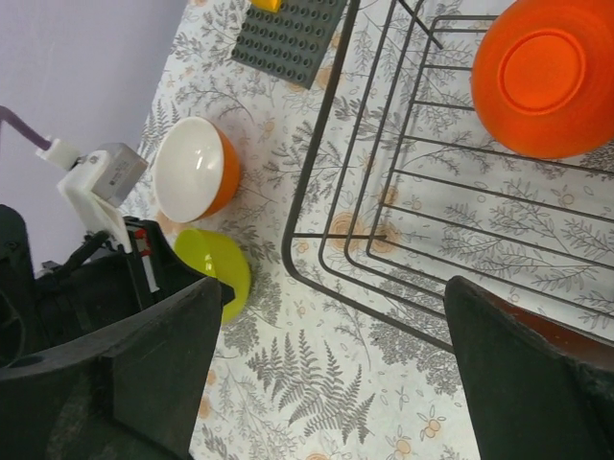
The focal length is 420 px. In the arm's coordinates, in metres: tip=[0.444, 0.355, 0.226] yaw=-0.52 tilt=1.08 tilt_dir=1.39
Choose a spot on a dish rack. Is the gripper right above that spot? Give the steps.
Dish rack: pixel (580, 234)
Spot straight below the gripper: (480, 282)
Gap right in the image ≈ 0.072 m
Gap up in the image ≈ 0.033 m
Image right, in the arm's axes = (cos(yaw), sin(yaw)) = (cos(-0.52), sin(-0.52)) = (0.868, -0.497)
Image up, in the arm's axes = (-sin(yaw), cos(yaw)) = (0.497, 0.868)
Move = gap right * image right + gap up * image up = 0.072 * (0.868, -0.497) + 0.033 * (0.497, 0.868) = (0.079, -0.007) m
New position = tip + move = (0.444, 0.355) + (0.079, -0.007) = (0.523, 0.348) m
Length of the move = sqrt(0.079^2 + (-0.007)^2) = 0.079 m
Lined up (within 0.02 m)? 0.079 >= 0.02, so no
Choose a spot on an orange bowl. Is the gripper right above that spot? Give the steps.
Orange bowl: pixel (563, 50)
Spot straight below the gripper: (480, 282)
Gap right in the image ≈ 0.073 m
Gap up in the image ≈ 0.130 m
Image right, in the arm's axes = (cos(yaw), sin(yaw)) = (cos(-0.52), sin(-0.52)) = (0.868, -0.497)
Image up, in the arm's axes = (-sin(yaw), cos(yaw)) = (0.497, 0.868)
Move = gap right * image right + gap up * image up = 0.073 * (0.868, -0.497) + 0.130 * (0.497, 0.868) = (0.128, 0.077) m
New position = tip + move = (0.444, 0.355) + (0.128, 0.077) = (0.572, 0.432) m
Length of the move = sqrt(0.128^2 + 0.077^2) = 0.149 m
Lined up (within 0.02 m)? 0.149 >= 0.02, so no
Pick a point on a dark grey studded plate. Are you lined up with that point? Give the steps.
Dark grey studded plate: pixel (284, 38)
Spot straight below the gripper: (480, 282)
Gap right in the image ≈ -0.190 m
Gap up in the image ≈ 0.263 m
Image right, in the arm's axes = (cos(yaw), sin(yaw)) = (cos(-0.52), sin(-0.52)) = (0.868, -0.497)
Image up, in the arm's axes = (-sin(yaw), cos(yaw)) = (0.497, 0.868)
Move = gap right * image right + gap up * image up = -0.190 * (0.868, -0.497) + 0.263 * (0.497, 0.868) = (-0.034, 0.323) m
New position = tip + move = (0.444, 0.355) + (-0.034, 0.323) = (0.410, 0.678) m
Length of the move = sqrt((-0.034)^2 + 0.323^2) = 0.325 m
Lined up (within 0.02 m)? 0.325 >= 0.02, so no
